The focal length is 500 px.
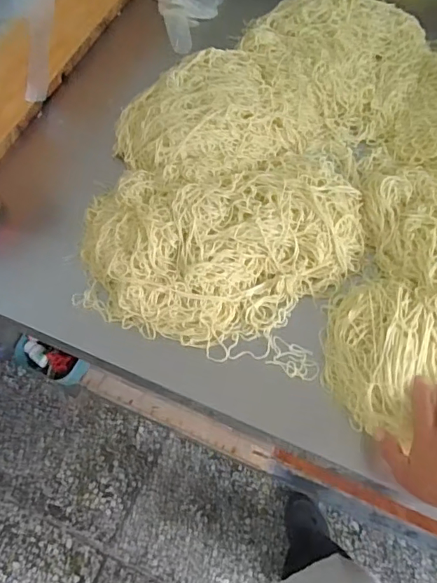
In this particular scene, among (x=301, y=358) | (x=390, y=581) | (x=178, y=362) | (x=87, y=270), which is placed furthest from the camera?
(x=390, y=581)

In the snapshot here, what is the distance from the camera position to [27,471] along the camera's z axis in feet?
4.41

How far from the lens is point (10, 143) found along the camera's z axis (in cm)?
81.3

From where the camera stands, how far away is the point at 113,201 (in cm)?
72.0

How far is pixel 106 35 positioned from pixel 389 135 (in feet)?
1.85

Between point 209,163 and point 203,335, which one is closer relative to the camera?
point 203,335

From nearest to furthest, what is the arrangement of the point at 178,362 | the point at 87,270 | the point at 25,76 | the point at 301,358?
the point at 301,358 → the point at 87,270 → the point at 25,76 → the point at 178,362

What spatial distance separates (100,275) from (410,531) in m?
0.75

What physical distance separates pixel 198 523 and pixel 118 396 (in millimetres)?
443

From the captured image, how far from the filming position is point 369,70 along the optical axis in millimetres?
801

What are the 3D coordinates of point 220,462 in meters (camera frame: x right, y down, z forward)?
(0.007, 0.451, 1.320)

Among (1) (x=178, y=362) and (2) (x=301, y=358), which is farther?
(1) (x=178, y=362)

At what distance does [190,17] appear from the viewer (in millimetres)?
881

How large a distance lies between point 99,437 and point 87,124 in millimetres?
852

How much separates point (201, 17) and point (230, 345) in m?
0.62

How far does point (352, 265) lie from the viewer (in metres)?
0.68

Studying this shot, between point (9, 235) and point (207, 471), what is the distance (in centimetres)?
79.5

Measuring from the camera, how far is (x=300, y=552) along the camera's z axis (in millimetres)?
1189

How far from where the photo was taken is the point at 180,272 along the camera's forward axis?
66.1 cm

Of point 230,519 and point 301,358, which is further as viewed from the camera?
point 230,519

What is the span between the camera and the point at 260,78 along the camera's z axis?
0.80m

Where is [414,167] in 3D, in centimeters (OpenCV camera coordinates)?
(29.0, -18.4, 72.8)

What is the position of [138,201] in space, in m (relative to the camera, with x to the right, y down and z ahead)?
(-0.115, -0.129, 0.709)
